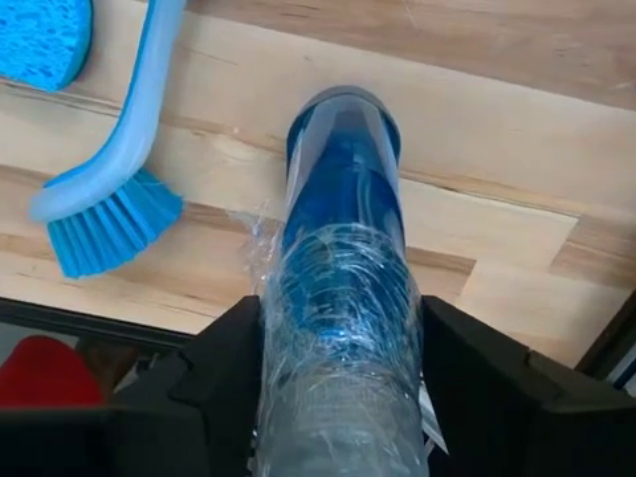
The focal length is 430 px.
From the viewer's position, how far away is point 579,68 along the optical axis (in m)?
0.18

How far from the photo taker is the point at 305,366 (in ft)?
0.25

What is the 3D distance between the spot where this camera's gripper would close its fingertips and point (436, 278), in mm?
144

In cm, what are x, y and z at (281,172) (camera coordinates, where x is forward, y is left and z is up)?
(21.1, 1.8, 3.2)

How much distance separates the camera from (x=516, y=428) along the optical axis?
0.07 metres

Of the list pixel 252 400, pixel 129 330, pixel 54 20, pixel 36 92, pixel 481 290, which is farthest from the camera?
pixel 129 330

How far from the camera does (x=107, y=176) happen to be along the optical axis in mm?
190

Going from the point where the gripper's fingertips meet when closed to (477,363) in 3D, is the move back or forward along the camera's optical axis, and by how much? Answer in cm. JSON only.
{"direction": "back", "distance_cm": 3.4}

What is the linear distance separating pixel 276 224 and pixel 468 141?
0.333 feet

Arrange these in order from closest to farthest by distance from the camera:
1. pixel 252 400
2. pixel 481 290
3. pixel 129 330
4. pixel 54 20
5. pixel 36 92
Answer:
pixel 252 400
pixel 54 20
pixel 36 92
pixel 481 290
pixel 129 330

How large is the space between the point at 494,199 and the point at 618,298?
100 millimetres

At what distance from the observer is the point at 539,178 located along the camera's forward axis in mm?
206

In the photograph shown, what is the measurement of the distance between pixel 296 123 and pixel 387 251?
4.30 inches

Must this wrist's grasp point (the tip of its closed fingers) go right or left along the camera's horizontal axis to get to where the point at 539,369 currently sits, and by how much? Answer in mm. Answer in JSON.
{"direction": "right", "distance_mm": 28}

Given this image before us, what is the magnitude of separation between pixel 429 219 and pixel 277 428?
0.545 ft

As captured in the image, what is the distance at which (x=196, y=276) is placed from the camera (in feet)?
0.81

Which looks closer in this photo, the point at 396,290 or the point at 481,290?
the point at 396,290

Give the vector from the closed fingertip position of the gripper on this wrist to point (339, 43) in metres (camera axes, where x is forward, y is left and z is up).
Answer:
(0.068, -0.002, 0.099)

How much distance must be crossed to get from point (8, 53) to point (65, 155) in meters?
0.05

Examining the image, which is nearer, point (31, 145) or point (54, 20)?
point (54, 20)

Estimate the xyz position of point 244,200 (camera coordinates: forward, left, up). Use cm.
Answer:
(22.0, 3.8, 1.9)

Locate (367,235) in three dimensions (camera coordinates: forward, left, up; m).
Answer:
(0.096, -0.011, 0.001)

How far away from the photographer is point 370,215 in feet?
0.34

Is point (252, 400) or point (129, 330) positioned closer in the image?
point (252, 400)

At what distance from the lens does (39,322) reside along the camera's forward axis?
0.892 ft

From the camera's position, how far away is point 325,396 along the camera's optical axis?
0.07m
